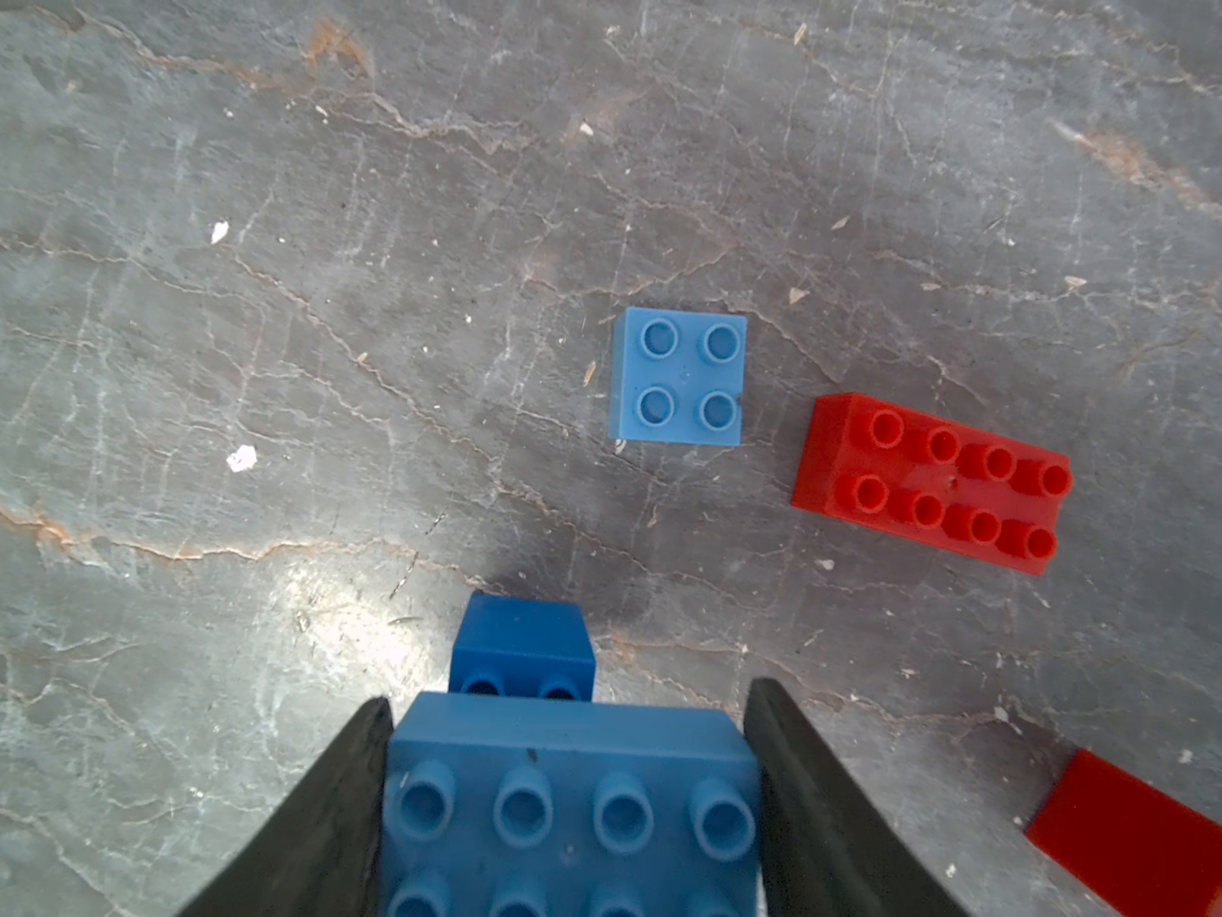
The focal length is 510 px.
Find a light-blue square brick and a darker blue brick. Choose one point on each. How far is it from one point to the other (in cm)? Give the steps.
Light-blue square brick: pixel (680, 374), depth ~ 13.2 cm
Darker blue brick: pixel (522, 638), depth ~ 12.1 cm
Offset in the image plane ~ 7.2 cm
Depth offset = 13.2 - 12.1 = 1.1 cm
Distance = sqrt(offset in the image plane**2 + depth offset**2) = sqrt(7.2**2 + 1.1**2) = 7.3 cm
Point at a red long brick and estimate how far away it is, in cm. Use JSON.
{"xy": [932, 482], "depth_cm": 13.8}
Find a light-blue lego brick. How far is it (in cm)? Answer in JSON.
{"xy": [573, 801], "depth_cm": 8.0}
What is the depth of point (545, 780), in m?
0.080
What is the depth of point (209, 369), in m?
0.143
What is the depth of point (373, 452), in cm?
14.6
